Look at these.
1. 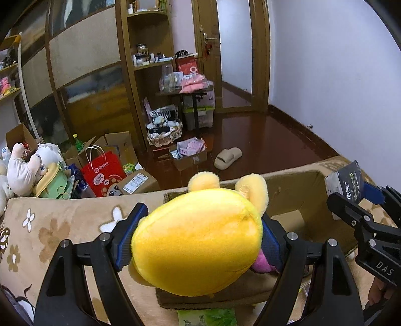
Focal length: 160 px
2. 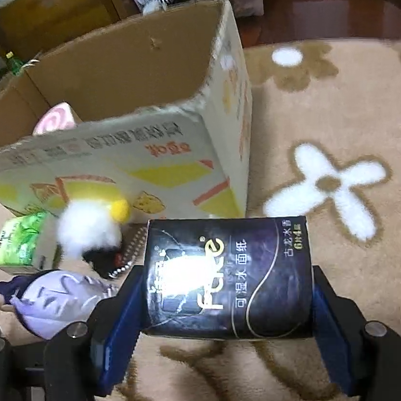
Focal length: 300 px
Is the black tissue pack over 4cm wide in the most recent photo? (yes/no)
Yes.

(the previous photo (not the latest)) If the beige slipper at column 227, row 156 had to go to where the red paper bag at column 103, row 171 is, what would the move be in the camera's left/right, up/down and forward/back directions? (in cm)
70.1cm left, 8.6cm down, 27.6cm back.

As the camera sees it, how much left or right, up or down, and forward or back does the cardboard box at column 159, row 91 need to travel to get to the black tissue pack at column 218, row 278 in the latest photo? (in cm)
6.5cm right, 13.3cm down, 18.4cm back.

